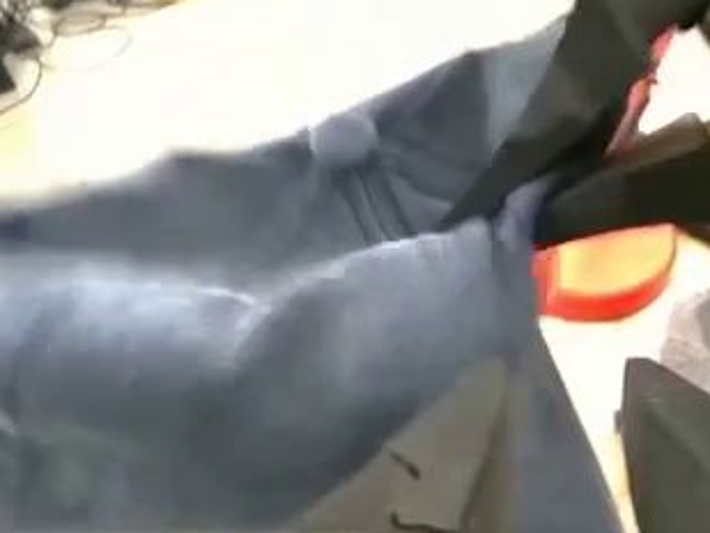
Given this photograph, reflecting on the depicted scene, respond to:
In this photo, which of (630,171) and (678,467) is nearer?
(678,467)

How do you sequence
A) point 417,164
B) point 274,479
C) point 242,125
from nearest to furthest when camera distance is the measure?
point 274,479 → point 417,164 → point 242,125

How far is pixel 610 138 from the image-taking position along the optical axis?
0.15 metres

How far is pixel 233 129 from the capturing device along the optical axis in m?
2.37

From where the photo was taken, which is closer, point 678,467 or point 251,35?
point 678,467

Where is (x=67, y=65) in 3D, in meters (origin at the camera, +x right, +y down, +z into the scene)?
(-0.959, -0.689, 2.753)

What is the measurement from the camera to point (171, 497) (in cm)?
14.1

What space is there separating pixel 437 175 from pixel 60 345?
0.292 ft

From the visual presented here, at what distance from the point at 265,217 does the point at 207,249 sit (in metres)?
0.01

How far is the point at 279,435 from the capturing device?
13.5 centimetres

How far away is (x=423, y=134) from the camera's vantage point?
182 mm

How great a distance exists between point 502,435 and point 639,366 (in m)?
0.02

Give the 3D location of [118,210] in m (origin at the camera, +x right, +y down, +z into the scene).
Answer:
(-0.048, -0.012, 0.165)

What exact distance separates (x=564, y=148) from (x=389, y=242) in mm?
46

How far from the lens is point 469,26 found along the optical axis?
264.7 centimetres

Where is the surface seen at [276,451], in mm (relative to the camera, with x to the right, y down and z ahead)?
(-13, 32, 136)

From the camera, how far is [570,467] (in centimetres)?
17.4

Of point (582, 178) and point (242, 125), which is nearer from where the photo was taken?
point (582, 178)

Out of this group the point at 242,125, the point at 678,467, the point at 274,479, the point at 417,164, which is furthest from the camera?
the point at 242,125

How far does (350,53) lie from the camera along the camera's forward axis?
2.61 m

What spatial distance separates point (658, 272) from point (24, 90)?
2.56 m

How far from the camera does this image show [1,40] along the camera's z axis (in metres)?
2.73

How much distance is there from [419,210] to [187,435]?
0.07 meters
